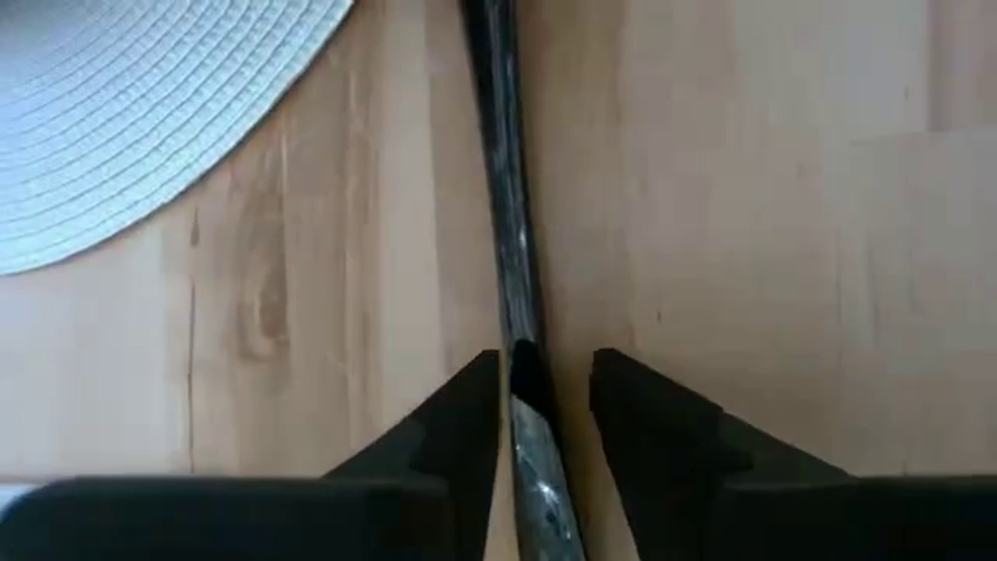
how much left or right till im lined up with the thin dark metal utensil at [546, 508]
left: 0.3cm

